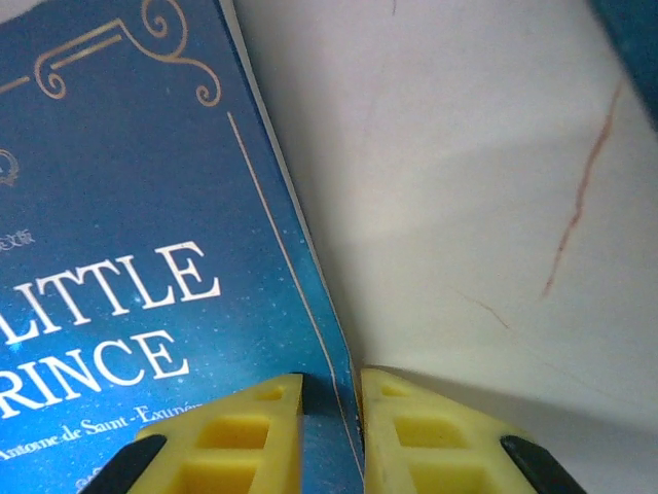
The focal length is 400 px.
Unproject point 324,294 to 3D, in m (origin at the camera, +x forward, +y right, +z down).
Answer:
(0.080, 0.000, 0.010)

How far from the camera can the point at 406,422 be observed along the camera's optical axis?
71 mm

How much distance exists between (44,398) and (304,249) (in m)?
0.082

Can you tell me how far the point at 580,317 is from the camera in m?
0.067

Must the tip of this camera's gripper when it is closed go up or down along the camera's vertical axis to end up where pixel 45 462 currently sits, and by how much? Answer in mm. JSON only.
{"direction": "down", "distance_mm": 27}

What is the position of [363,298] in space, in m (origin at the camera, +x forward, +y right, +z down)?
(0.086, 0.008, 0.011)

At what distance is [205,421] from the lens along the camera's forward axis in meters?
0.069

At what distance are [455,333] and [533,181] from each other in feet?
0.110

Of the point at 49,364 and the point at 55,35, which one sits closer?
the point at 55,35

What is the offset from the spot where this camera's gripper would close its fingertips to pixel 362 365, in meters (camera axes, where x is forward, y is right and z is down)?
(0.001, 0.007, -0.006)

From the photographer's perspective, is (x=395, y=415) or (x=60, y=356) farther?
(x=60, y=356)

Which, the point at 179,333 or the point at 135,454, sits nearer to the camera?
the point at 135,454

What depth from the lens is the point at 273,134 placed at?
0.071 m

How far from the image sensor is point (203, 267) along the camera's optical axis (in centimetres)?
8.0

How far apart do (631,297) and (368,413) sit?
4.7 centimetres

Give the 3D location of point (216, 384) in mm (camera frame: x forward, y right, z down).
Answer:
(92, -25, 32)

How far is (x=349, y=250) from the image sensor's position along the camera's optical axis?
8.2cm

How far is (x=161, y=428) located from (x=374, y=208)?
5.2cm

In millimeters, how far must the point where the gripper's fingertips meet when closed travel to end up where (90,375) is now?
59

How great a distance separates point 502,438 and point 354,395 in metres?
0.033

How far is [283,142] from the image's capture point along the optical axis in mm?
78

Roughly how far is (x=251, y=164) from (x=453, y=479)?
6.0 centimetres

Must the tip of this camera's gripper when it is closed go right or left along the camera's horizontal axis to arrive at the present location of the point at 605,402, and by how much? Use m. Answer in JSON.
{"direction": "right", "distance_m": 0.049}

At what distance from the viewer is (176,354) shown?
90mm

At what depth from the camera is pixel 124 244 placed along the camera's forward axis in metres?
0.080
